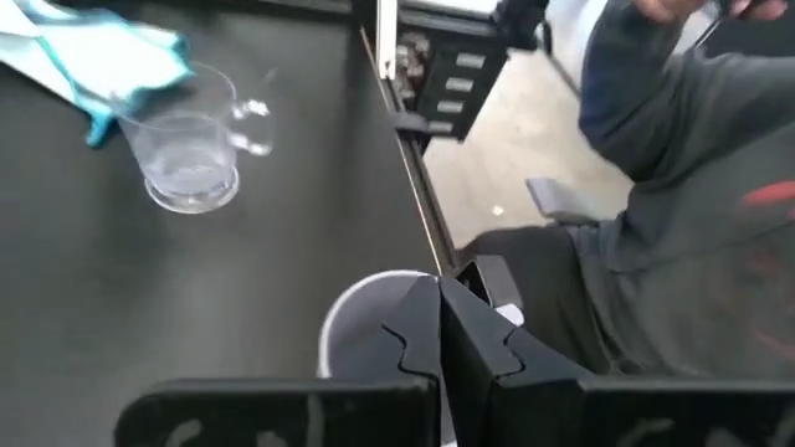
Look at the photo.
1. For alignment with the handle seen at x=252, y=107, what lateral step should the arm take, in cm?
15.5 left
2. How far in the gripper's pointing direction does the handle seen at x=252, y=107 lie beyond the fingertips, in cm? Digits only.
30.8
